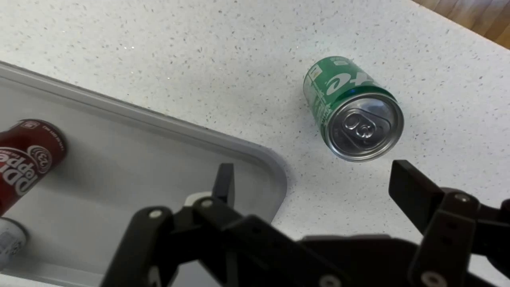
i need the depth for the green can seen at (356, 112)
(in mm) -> Roughly 196 millimetres from the viewpoint.
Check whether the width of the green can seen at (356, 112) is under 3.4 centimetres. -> Nope.
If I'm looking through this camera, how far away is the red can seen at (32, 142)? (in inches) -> I'd estimate 10.9 inches.
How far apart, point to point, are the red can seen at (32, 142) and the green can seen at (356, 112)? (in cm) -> ~29.0 centimetres
